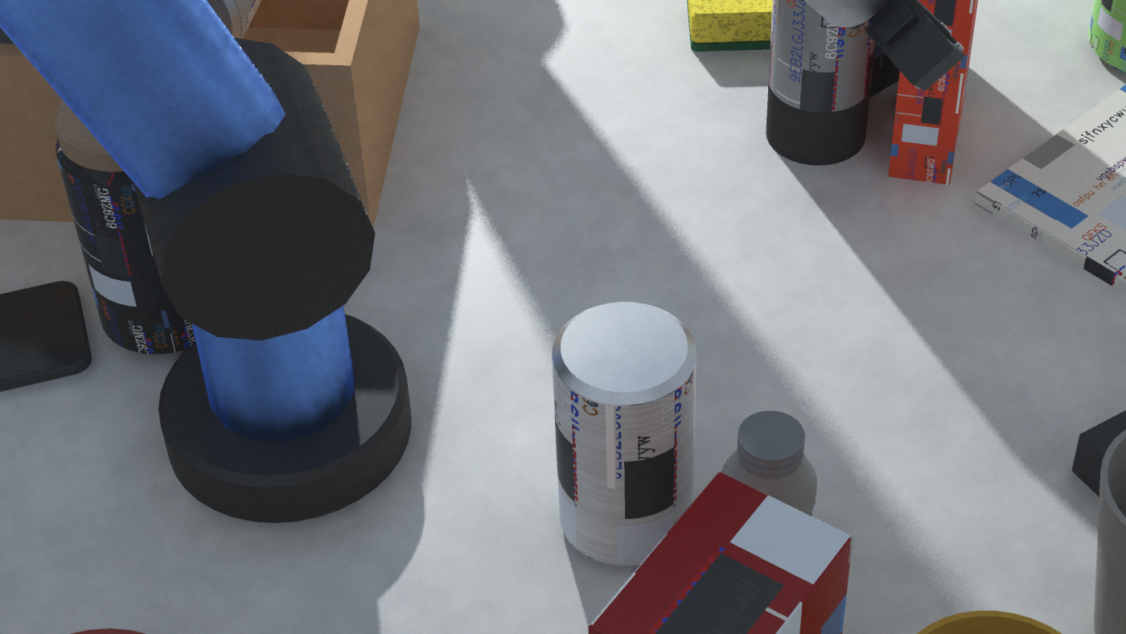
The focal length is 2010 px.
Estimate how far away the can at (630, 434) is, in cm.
93.2
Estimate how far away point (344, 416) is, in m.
1.006
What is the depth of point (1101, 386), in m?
1.053
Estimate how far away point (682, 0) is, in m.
1.311
